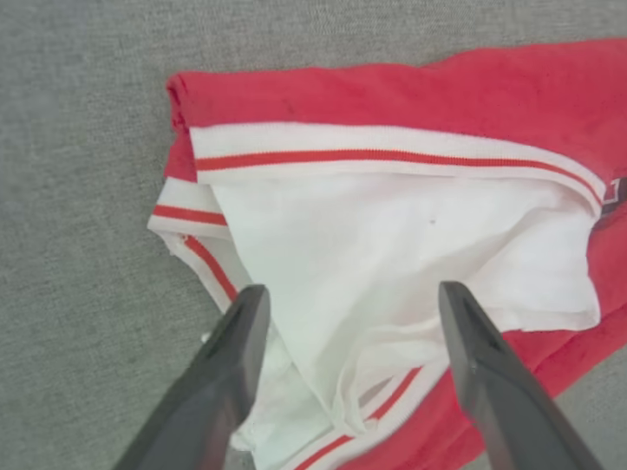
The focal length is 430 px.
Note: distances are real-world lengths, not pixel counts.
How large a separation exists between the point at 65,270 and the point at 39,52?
0.254ft

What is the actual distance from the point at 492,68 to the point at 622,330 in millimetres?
156

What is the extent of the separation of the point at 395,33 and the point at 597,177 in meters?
0.114

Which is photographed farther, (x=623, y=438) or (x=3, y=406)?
(x=623, y=438)

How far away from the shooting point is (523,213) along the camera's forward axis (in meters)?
0.173

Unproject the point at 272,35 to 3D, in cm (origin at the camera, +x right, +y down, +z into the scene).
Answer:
(-1.7, -7.8, 16.3)

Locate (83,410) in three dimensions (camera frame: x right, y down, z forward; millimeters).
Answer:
(-84, 64, 161)

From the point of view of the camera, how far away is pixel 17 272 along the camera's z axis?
0.506 ft

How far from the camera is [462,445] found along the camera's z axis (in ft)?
0.625

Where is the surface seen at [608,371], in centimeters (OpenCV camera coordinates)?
(15.6, 7.3, 20.8)

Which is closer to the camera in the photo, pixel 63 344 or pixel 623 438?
pixel 63 344

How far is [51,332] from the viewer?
15.7 cm

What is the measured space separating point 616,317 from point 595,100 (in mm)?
115

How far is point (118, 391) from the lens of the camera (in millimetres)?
162

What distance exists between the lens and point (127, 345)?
0.529 feet

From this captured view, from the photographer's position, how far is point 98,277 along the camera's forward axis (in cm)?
15.8

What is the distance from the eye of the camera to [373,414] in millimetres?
174

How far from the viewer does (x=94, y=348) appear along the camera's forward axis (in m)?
0.160

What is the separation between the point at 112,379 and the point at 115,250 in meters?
0.048

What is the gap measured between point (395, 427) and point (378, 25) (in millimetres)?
171

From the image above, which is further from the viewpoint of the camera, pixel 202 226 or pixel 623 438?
pixel 623 438
